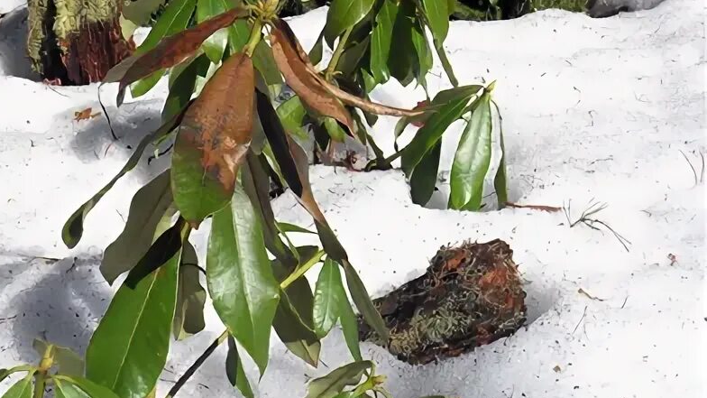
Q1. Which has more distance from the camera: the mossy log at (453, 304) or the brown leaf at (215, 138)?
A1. mossy log

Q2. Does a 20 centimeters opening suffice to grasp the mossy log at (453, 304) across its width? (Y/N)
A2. Y

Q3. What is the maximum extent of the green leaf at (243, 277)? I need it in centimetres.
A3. 13.5

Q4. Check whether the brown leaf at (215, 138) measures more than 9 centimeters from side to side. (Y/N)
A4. N

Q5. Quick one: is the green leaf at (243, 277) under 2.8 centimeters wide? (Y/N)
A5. N

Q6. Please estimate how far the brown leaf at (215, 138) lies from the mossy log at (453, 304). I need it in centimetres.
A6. 58.4

